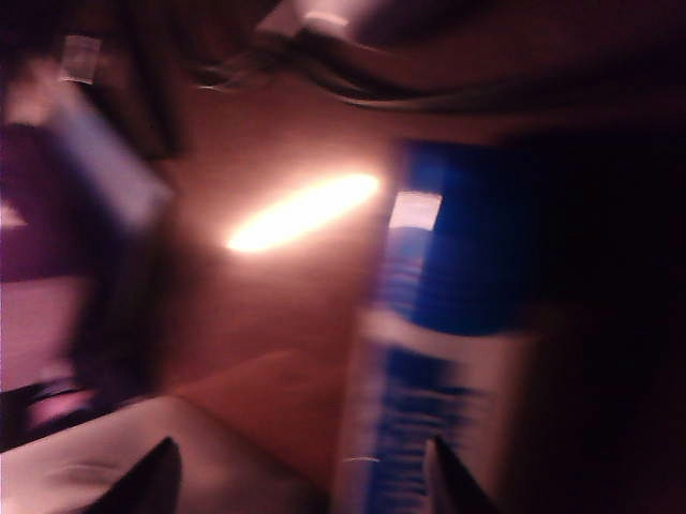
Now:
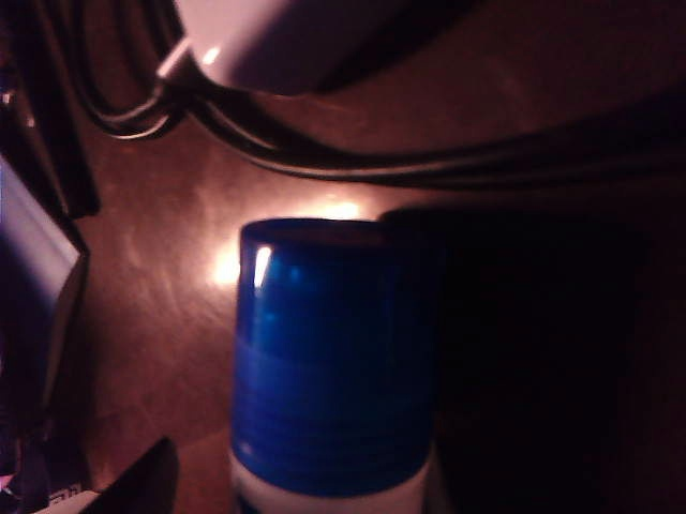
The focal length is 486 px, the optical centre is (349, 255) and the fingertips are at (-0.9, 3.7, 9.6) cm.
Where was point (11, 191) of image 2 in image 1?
[98, 136]
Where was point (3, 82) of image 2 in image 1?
[100, 43]
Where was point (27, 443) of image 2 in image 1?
[103, 360]
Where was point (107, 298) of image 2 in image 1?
[191, 232]
